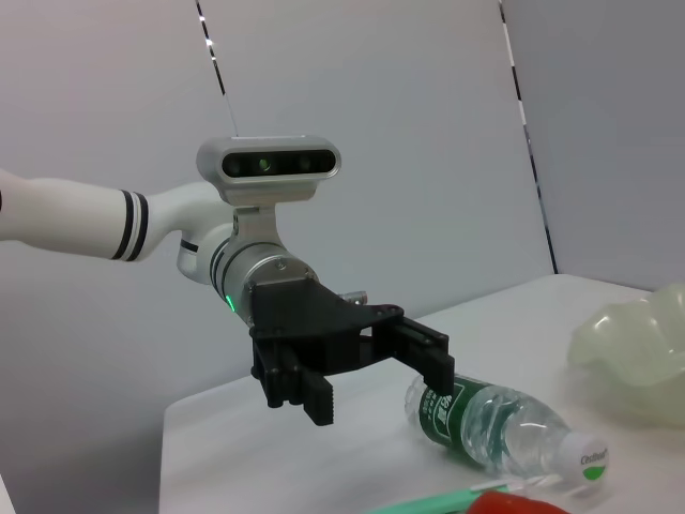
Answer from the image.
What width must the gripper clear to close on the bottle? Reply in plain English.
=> The real width of the bottle is roughly 6.1 cm.
